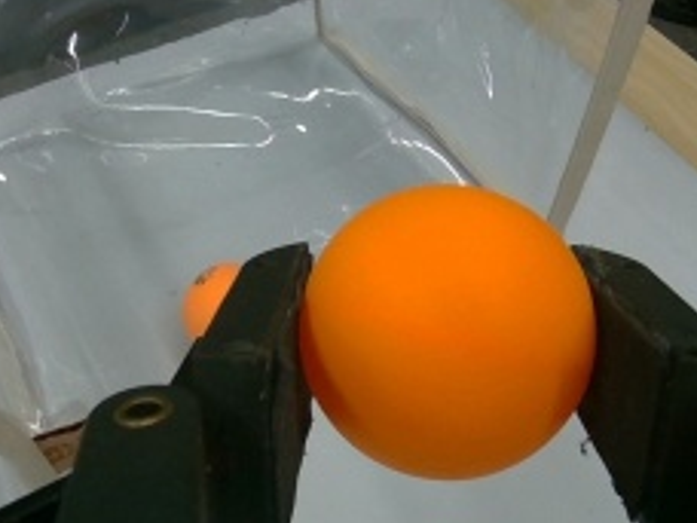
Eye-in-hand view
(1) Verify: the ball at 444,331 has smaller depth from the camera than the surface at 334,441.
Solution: Yes
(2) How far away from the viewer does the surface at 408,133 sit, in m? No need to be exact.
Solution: About 0.37 meters.
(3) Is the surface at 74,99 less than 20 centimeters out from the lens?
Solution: No
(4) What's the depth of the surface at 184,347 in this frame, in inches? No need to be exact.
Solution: Somewhere near 12 inches.
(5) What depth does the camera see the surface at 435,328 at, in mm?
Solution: Somewhere near 67 millimeters.
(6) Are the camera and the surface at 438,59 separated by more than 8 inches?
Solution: Yes
